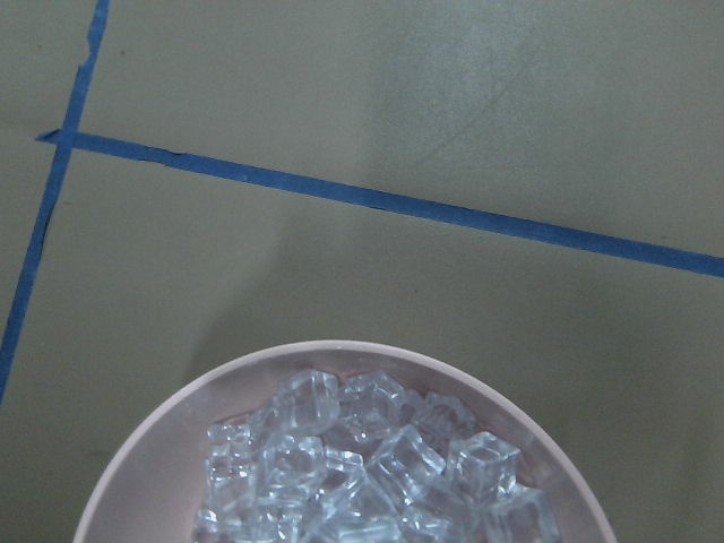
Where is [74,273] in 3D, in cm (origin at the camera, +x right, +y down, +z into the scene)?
(-16.9, 0.2, 30.6)

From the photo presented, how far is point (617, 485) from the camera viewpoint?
10.59 inches

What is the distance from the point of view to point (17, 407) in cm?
30.1

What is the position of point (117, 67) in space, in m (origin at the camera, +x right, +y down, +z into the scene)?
(-0.149, -0.123, 0.316)

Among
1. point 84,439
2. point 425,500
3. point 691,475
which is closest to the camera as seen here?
point 425,500

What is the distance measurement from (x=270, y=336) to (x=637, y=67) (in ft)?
0.828

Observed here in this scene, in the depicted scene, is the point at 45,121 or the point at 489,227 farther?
the point at 45,121

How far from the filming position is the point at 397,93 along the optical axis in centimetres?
29.9

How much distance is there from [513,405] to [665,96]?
0.209m

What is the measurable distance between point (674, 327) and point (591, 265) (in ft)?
0.174

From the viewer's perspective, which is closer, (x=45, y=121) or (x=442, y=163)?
(x=442, y=163)

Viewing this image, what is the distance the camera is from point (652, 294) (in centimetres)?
27.7

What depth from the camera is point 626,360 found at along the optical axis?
275mm

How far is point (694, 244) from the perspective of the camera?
0.277 m

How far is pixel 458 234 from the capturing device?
0.947 ft

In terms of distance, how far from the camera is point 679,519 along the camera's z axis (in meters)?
0.265

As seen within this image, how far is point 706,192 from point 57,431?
38.3 centimetres

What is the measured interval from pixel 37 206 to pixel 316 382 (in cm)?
20.8

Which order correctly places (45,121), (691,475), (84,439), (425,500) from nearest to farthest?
(425,500) < (691,475) < (84,439) < (45,121)

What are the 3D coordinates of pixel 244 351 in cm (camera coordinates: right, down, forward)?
(-6.6, 4.6, 29.3)

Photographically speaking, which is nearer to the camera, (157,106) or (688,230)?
(688,230)

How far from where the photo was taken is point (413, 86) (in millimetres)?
299

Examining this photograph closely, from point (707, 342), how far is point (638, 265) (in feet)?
0.172
